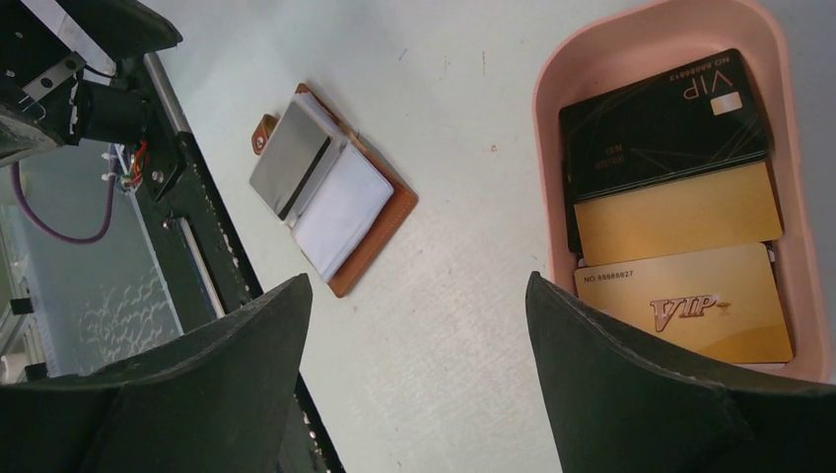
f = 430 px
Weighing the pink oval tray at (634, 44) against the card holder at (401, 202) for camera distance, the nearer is the pink oval tray.
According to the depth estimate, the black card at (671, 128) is 0.208 m from the camera.
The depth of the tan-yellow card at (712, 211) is 0.199 m.
